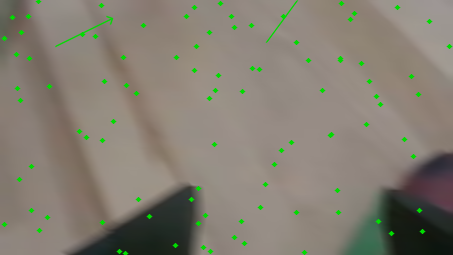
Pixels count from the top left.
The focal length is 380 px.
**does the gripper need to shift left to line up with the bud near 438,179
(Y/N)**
N

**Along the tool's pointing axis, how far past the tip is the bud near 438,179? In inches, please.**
Something like 3.0in.

